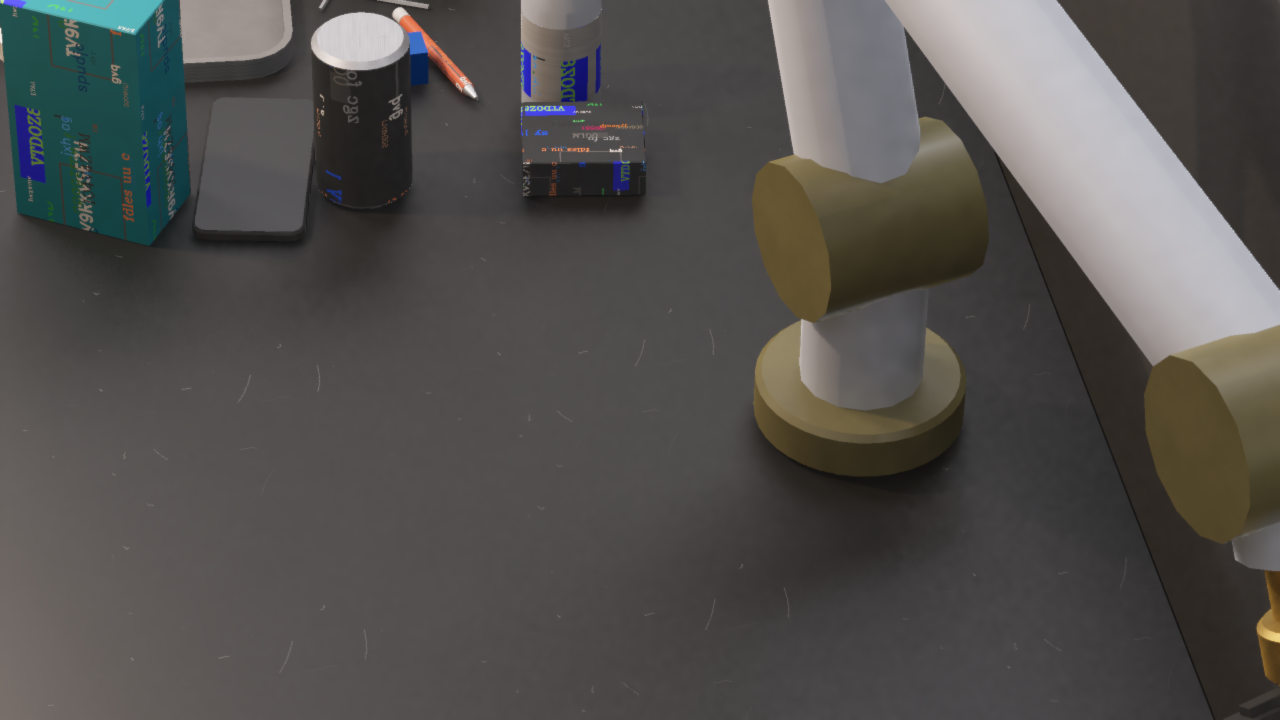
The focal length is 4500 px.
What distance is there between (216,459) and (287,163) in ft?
1.013

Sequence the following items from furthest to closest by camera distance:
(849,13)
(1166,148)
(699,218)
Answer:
(699,218), (849,13), (1166,148)

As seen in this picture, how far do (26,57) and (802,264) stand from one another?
55.7cm

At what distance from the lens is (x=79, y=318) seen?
9.728ft

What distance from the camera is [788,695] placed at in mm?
2691

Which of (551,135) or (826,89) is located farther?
(551,135)

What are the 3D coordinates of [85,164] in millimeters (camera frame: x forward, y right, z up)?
(3004, -370, 130)

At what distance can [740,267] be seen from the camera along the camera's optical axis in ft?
9.905

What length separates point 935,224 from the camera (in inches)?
108.80

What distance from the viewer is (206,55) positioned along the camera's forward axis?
319.8 centimetres

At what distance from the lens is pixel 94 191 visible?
9.893ft

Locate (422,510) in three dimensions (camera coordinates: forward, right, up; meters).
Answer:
(2.818, -0.136, -0.094)

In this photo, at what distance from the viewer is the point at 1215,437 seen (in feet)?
7.686

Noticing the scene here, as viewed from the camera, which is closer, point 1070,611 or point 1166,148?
point 1166,148

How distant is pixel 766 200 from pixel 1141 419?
0.391 metres

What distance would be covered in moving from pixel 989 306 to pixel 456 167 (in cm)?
38.8

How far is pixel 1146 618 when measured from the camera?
9.021ft
